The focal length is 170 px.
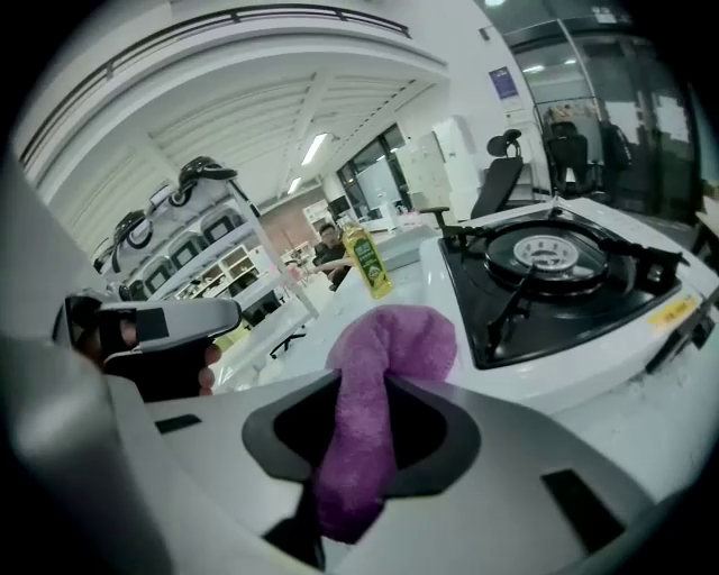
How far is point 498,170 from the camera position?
0.752 m

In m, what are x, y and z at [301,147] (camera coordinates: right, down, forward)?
(-1.277, -2.845, 2.714)

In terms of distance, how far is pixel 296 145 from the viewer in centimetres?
243.7

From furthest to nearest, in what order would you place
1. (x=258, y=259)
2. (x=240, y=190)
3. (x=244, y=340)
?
(x=258, y=259) > (x=244, y=340) > (x=240, y=190)

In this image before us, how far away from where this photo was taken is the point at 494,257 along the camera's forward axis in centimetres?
14.9

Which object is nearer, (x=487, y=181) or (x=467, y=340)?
(x=467, y=340)

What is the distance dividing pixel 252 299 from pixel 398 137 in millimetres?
4281

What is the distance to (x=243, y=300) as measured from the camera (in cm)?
104.6

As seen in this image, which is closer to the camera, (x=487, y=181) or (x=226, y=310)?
(x=226, y=310)

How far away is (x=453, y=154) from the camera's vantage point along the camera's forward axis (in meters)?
2.037

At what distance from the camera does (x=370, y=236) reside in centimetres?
29.7

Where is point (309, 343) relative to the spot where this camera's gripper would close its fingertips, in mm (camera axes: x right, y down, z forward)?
(-103, 54, 212)

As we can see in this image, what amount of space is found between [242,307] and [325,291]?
2285 mm

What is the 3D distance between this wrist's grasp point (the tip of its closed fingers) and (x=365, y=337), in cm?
2.4

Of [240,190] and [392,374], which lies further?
[240,190]

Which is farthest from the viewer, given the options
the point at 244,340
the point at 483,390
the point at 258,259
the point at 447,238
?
the point at 258,259

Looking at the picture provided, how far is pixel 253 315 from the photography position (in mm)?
1674

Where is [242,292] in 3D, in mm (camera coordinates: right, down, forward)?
(-1167, 33, 1406)

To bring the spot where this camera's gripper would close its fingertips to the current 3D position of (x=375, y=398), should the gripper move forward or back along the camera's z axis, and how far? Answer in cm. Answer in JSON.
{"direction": "back", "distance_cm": 2.1}

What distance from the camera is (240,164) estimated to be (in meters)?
2.194

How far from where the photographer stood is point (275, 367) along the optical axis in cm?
172.5

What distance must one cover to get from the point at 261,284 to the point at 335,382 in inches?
53.98

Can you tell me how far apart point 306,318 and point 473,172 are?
115.34 inches

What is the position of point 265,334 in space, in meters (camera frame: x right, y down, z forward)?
(-0.858, 0.390, 1.319)

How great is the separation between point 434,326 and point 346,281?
15.44 inches

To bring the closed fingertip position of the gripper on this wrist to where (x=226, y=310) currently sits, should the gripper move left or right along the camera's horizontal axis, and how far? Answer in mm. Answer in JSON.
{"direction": "left", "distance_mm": 99}

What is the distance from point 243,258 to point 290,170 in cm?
326.4
